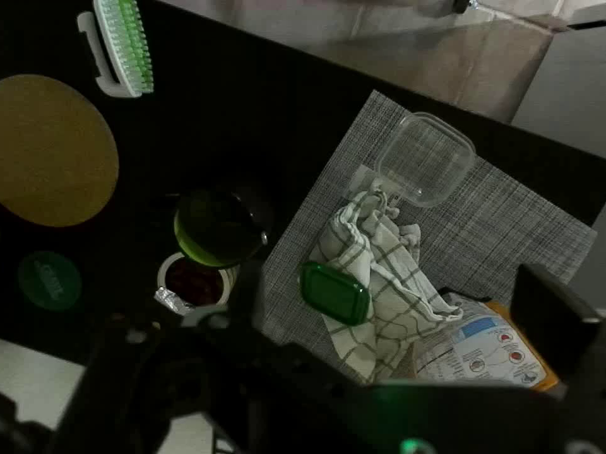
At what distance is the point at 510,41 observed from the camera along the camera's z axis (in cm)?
119.8

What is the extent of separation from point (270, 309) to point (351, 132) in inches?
9.88

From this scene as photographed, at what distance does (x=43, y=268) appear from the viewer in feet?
2.03

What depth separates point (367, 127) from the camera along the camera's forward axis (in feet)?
1.70

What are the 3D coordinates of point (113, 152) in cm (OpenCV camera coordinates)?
(-22.6, -9.0, 55.3)

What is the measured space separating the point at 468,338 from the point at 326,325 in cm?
17.3

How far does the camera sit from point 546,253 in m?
0.55

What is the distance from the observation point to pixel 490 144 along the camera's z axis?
1.681ft

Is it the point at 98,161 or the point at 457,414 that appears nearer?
the point at 457,414

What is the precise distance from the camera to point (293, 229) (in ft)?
1.86

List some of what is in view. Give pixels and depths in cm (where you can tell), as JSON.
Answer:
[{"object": "clear container", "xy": [426, 157]}, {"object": "gray placemat", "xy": [512, 233], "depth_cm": 54.3}, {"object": "checked towel", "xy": [398, 278], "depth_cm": 51.2}]

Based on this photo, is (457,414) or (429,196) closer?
(457,414)

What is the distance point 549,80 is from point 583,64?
0.409ft

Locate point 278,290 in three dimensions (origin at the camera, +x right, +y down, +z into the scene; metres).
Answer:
(-0.031, 0.082, 0.597)

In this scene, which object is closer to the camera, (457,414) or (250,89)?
(457,414)

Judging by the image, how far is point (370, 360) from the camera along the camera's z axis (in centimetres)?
56.6

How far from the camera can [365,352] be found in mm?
565

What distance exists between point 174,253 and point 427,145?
315 mm
